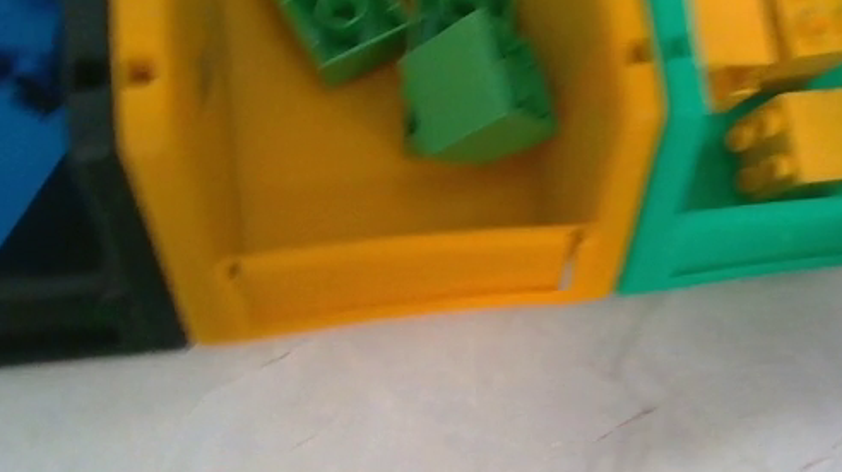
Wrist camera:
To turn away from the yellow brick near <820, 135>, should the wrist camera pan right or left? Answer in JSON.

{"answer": "left"}

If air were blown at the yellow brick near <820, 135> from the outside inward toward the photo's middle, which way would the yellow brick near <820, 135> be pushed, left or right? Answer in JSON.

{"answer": "left"}

